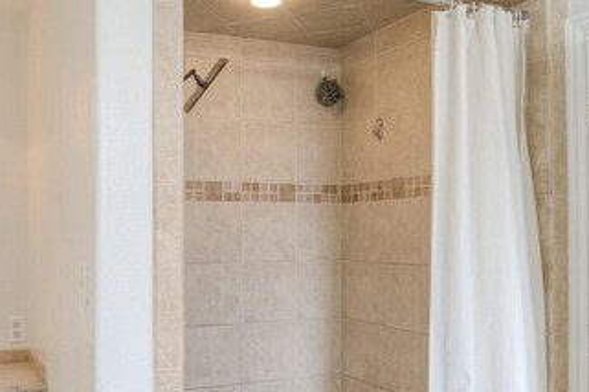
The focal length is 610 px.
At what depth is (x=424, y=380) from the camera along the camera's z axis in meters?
2.83

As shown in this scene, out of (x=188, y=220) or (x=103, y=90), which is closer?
(x=103, y=90)

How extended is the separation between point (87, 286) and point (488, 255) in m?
1.27

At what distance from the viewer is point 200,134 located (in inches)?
121

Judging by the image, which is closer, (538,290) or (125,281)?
(125,281)

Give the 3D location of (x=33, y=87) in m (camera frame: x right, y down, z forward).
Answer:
(-1.13, -0.48, 2.54)

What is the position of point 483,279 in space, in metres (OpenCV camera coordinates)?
(0.59, 0.27, 2.07)

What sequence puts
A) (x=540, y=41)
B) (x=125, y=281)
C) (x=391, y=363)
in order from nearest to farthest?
(x=125, y=281) → (x=540, y=41) → (x=391, y=363)

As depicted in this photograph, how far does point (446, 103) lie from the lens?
215 cm

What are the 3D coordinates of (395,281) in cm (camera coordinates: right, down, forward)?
(46, 41, 302)

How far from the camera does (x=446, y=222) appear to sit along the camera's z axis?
211 cm

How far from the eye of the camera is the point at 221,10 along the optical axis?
2.79 meters

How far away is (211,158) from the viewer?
10.2ft

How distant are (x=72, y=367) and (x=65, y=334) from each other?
5.8 inches

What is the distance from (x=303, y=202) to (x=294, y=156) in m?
0.25

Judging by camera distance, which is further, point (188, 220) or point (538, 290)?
point (188, 220)

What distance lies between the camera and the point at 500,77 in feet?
7.08

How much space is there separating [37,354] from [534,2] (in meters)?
2.31

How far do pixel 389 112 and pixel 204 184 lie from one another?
963 mm

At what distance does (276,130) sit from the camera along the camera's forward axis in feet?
10.8

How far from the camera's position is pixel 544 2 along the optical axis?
2302 mm

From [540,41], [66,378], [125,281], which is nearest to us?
[125,281]

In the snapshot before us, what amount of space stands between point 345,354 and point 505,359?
1.40 metres
